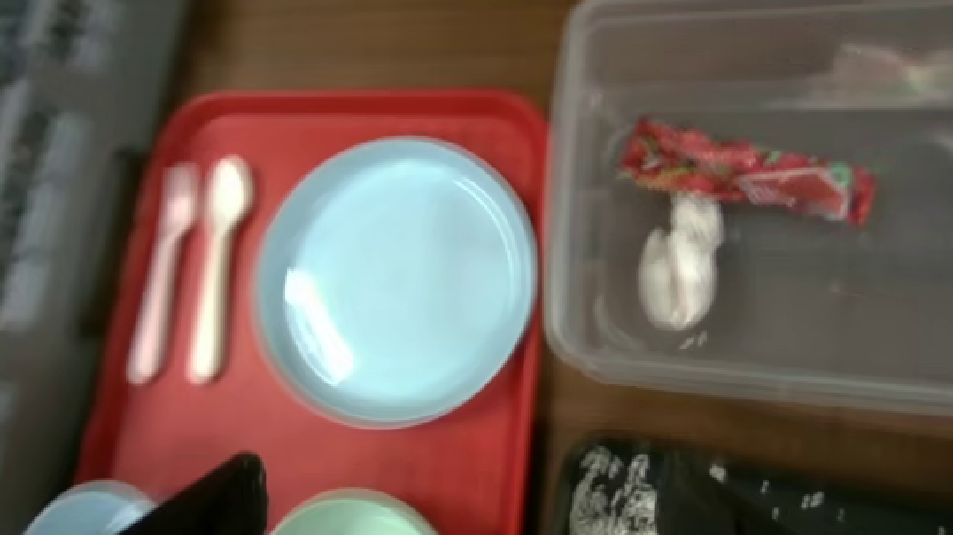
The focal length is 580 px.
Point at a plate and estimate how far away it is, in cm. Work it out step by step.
Location: (397, 280)
Edges: (395, 139), (395, 426)
Apparent size = 426 − 139 = 287 px
Physical size ≈ 18.5 cm
Depth = focal length × physical size / apparent size = 580 × 18.5 / 287 = 37.4 cm
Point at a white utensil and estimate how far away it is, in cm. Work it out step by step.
Location: (231, 183)
Edges: (208, 381), (233, 156)
Apparent size = √((233 − 208)² + (381 − 156)²) = 226 px
Physical size ≈ 16.1 cm
Depth = focal length × physical size / apparent size = 580 × 16.1 / 226 = 41.3 cm
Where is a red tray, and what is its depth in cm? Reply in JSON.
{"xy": [169, 427], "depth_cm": 39.2}
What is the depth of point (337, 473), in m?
0.359
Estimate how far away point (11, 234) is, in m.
0.367
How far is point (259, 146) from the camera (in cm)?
42.8
